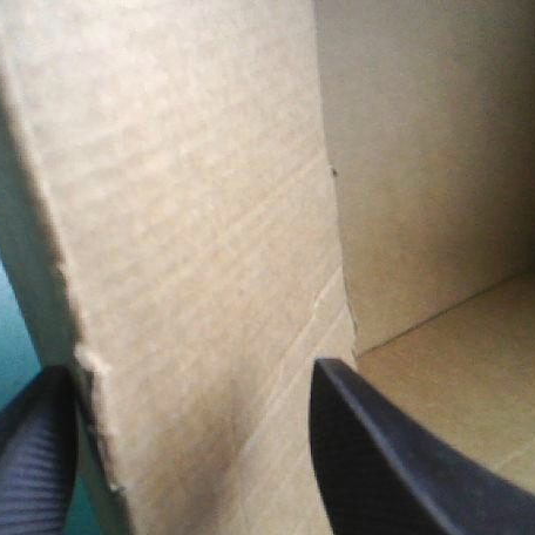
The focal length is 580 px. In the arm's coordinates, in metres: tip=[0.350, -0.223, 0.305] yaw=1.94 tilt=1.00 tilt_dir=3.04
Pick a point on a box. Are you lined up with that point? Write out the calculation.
Box: at (148, 146)
Going straight down, the gripper lands at: (192, 406)
Gap right in the picture ≈ -0.026 m
Gap up in the picture ≈ 0.040 m
Picture right, in the arm's axes = (cos(yaw), sin(yaw)) = (cos(1.94), sin(1.94)) = (-0.361, 0.933)
Picture up, in the arm's axes = (-sin(yaw), cos(yaw)) = (-0.933, -0.361)
Move = gap right * picture right + gap up * picture up = -0.026 * (-0.361, 0.933) + 0.040 * (-0.933, -0.361) = (-0.028, -0.039) m
Target = tip + move = (0.350, -0.223) + (-0.028, -0.039) = (0.322, -0.262) m
Length of the move = sqrt((-0.028)^2 + (-0.039)^2) = 0.048 m
Lined up (within 0.02 m)? 0.048 >= 0.02, so no
